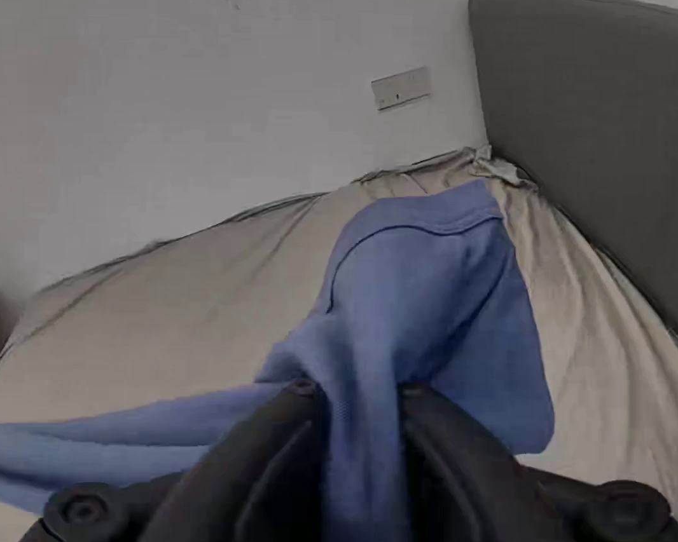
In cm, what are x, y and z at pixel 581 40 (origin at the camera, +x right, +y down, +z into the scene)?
(43.8, -39.9, 45.8)

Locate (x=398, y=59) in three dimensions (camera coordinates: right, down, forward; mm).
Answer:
(171, -610, 916)

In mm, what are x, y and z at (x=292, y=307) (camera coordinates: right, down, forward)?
(-108, 85, 833)

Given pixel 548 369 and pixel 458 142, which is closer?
pixel 548 369

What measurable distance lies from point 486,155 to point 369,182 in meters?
0.387

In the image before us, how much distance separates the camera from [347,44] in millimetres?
872

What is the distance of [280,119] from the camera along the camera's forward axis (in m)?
0.998

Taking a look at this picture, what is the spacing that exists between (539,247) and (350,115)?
0.659 metres

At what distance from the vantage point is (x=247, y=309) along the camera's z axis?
87.0 cm

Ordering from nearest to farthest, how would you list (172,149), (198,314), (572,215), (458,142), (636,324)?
(636,324), (572,215), (198,314), (172,149), (458,142)

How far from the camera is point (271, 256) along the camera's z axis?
99.2 cm

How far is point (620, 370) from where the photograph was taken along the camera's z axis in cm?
48.3

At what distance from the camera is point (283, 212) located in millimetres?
1141

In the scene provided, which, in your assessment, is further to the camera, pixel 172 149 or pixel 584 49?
pixel 172 149

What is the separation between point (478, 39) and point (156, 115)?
3.216 ft

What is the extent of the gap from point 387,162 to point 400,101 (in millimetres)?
211

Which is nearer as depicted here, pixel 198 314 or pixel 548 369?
pixel 548 369

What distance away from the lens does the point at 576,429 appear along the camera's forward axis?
17.87 inches

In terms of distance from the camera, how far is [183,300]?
3.151 ft

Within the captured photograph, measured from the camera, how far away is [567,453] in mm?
435

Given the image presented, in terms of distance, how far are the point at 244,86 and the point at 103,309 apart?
84.0cm

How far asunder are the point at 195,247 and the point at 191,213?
0.123 m

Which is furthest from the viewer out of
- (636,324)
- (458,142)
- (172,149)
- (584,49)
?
(458,142)
